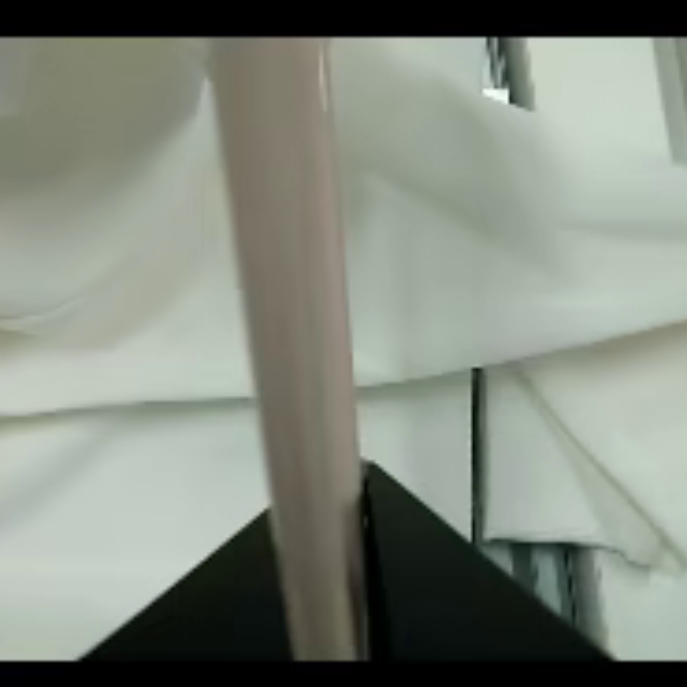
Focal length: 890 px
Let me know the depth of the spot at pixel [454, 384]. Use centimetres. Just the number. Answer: 30.5
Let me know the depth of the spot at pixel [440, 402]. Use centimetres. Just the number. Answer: 30.2
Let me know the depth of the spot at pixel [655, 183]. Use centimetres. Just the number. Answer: 31.7
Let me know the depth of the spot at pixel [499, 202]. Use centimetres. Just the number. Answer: 31.0
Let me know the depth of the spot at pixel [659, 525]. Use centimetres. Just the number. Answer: 31.6
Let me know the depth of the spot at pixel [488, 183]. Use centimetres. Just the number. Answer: 31.1
